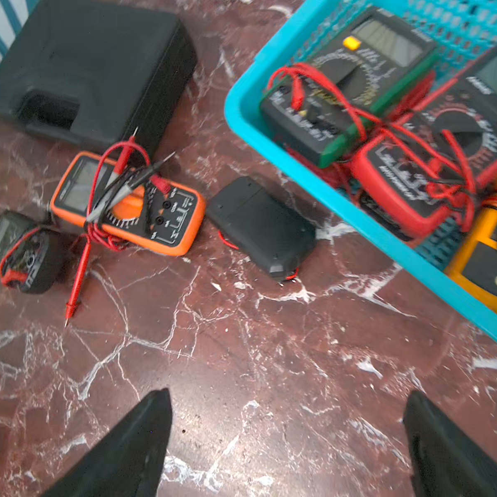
[request] In the camera's view, shifting the gripper which way, right or left, would widen the sideways gap to the matte black rectangular multimeter at 379,56?
[reply] left
[request] Compared with the left side of the image, does the right side show more or less of the black case at 92,75?
[reply] less
[request] Scanning this photo from top to bottom, which do you reach first, the matte black rectangular multimeter at 379,56 or the orange multimeter at 155,220?
[reply] the matte black rectangular multimeter
[request] Suppose the matte black rectangular multimeter at 379,56 is rotated so it points at the orange multimeter at 155,220. Does it then point right or left in the camera's view?
[reply] left
